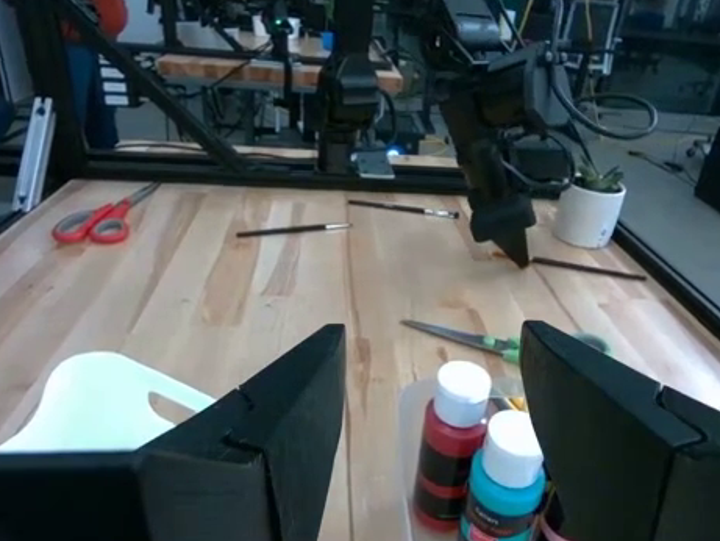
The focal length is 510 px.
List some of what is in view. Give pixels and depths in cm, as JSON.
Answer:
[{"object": "small white round cup", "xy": [584, 213], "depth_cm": 60.4}]

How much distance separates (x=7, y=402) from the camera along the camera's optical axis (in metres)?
0.362

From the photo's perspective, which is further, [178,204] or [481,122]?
[178,204]

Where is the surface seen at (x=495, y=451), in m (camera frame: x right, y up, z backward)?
(0.060, -0.079, -0.220)

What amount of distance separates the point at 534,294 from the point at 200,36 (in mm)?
1670

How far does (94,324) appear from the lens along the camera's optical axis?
441 mm

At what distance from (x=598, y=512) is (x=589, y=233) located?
599 mm

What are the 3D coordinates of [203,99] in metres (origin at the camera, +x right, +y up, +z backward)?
(-0.509, 0.562, -1.697)

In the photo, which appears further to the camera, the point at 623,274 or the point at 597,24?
the point at 597,24

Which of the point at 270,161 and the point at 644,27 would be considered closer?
the point at 270,161

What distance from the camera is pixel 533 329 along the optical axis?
0.327 feet

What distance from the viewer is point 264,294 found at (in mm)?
494

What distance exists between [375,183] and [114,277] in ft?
1.218

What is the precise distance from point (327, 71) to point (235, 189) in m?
0.203

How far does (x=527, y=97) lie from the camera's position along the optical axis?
430 mm

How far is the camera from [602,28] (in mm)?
4296

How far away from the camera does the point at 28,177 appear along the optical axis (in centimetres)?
64.6

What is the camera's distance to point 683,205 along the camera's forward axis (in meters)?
3.174
